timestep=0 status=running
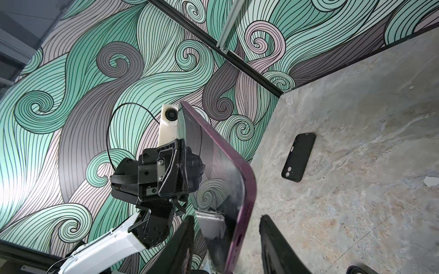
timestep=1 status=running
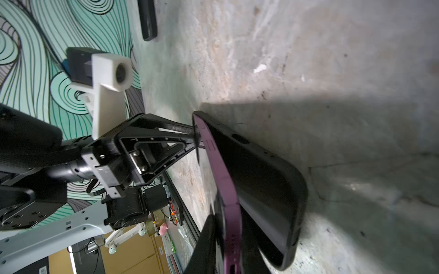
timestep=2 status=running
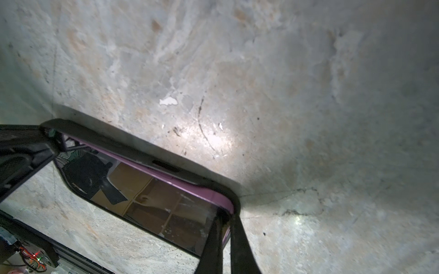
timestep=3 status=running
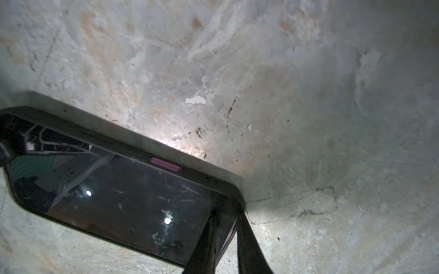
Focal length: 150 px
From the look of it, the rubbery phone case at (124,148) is 4 inches from the camera.
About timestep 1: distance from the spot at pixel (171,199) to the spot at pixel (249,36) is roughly 17 inches
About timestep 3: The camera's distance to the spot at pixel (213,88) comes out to 3 inches.
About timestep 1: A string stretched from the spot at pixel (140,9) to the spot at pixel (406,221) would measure 17 inches.
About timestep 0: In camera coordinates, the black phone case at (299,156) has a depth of 19 inches.
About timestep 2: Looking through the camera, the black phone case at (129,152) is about 4 inches away.
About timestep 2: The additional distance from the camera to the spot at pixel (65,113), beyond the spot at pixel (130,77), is 1 inch.
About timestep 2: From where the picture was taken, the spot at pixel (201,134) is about 3 inches away.
